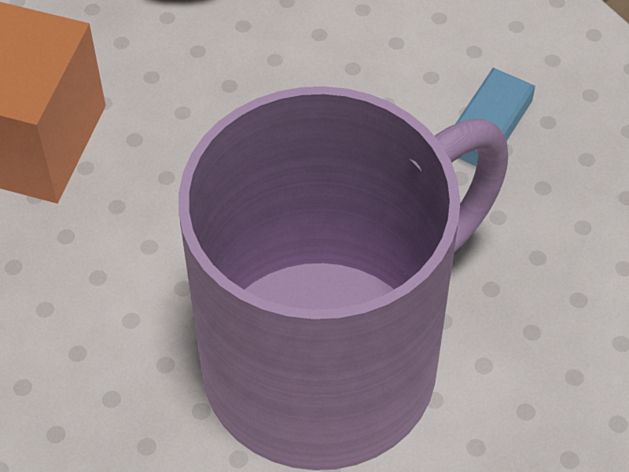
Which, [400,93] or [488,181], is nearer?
[488,181]

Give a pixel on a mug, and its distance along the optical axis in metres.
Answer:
(326,241), 0.510 metres

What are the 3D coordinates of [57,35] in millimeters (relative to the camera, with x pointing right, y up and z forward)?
(-92, 71, 523)

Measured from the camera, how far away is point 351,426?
45.8 centimetres

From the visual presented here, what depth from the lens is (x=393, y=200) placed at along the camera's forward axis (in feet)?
1.553

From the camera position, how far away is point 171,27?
1.927 feet

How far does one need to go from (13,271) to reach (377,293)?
131 millimetres

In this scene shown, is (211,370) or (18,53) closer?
(211,370)

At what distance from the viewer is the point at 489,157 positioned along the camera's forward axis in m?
0.469

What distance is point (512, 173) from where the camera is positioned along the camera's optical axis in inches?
21.57

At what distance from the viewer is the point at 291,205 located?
0.489 metres

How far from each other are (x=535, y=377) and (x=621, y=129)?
0.114m

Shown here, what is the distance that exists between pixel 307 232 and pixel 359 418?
0.078 metres

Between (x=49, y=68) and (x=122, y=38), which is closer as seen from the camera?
(x=49, y=68)

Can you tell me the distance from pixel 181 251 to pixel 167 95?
72 millimetres

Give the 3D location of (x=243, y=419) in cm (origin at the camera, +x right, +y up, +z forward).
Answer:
(-2.3, -5.9, 47.0)

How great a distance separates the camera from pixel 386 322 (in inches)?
16.11

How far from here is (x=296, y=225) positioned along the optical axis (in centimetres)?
50.0
